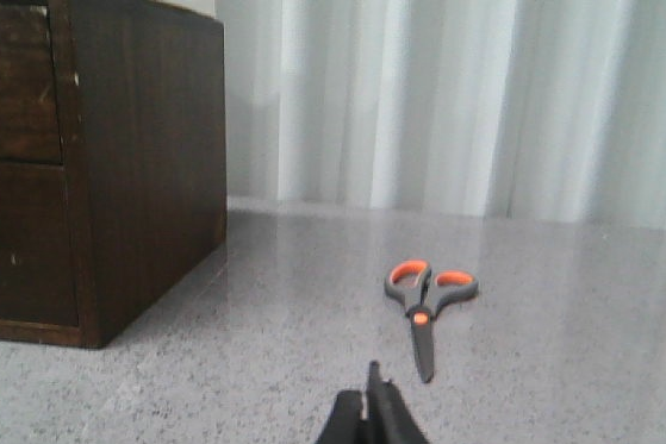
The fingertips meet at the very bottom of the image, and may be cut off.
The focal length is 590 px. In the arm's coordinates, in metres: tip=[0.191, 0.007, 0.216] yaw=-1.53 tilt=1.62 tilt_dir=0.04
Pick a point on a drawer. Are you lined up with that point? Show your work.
Drawer: at (27, 286)
Where the gripper would land if it went straight down: below the picture
Offset right in the picture ~ -0.198 m
Offset up in the picture ~ 0.227 m
Picture right, in the arm's axes = (cos(yaw), sin(yaw)) = (cos(-1.53), sin(-1.53)) = (0.041, -0.999)
Picture up, in the arm's axes = (-sin(yaw), cos(yaw)) = (0.999, 0.041)
Move = offset right * picture right + offset up * picture up = -0.198 * (0.041, -0.999) + 0.227 * (0.999, 0.041) = (0.219, 0.207) m
Goal = tip + move = (0.191, 0.007) + (0.219, 0.207) = (0.410, 0.214) m
Length of the move = sqrt(0.219**2 + 0.207**2) = 0.301 m
Lined up (within 0.02 m)? 0.301 >= 0.02, so no
